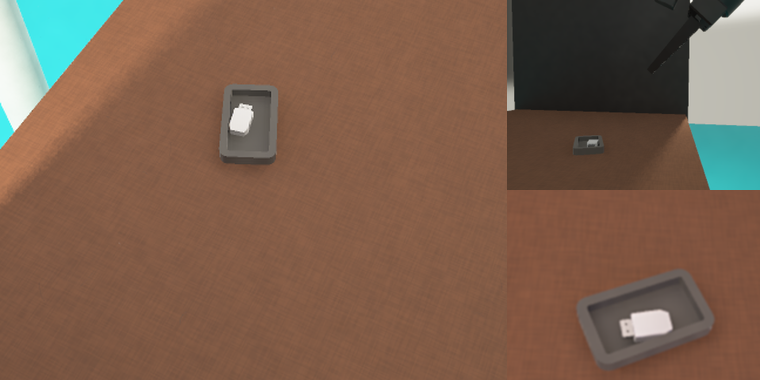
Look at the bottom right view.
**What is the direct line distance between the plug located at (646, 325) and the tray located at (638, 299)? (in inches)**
Approximately 1.3 inches.

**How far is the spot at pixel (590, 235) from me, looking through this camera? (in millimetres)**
Its depth is about 365 millimetres.

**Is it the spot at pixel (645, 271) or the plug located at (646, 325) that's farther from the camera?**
I'd go with the spot at pixel (645, 271).

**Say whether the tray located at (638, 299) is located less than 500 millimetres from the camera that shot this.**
yes

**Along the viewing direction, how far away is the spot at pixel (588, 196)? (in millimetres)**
Around 392 millimetres.

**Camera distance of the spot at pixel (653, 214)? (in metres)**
I'd say 0.384 metres.

